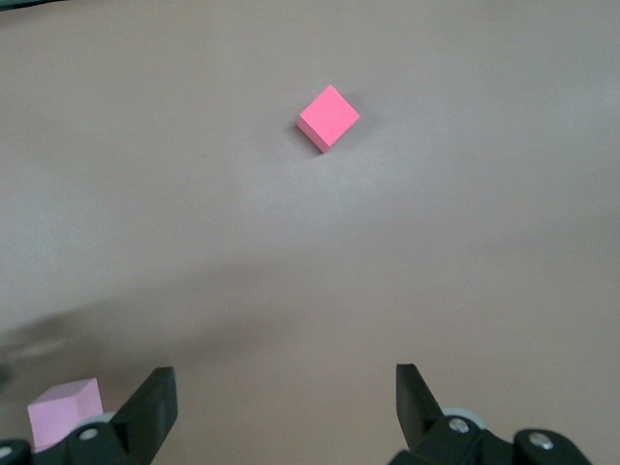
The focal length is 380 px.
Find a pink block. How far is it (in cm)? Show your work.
Position in the image: (327, 116)
Endpoints: (311, 103), (342, 133)
Size in the image = √((342 - 311)² + (133 - 103)²) = 43 px
Actual size ≈ 5.8 cm
Depth = focal length · actual size / size in the image = 380 · 5.8 / 43 = 51.3 cm
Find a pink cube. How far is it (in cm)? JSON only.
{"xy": [65, 404], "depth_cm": 49.2}
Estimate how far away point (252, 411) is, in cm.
58.5
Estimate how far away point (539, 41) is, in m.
0.573
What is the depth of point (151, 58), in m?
0.534
